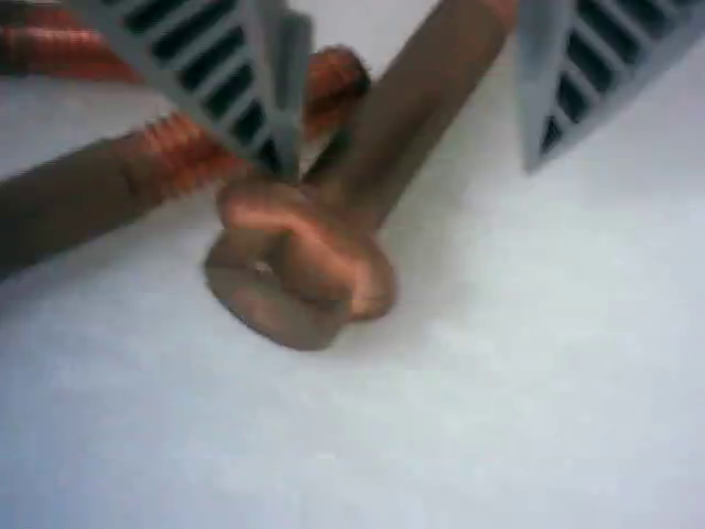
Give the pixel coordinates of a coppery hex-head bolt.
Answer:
(320, 255)

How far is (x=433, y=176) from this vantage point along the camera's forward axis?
0.432 ft

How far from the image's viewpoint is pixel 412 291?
0.145 meters
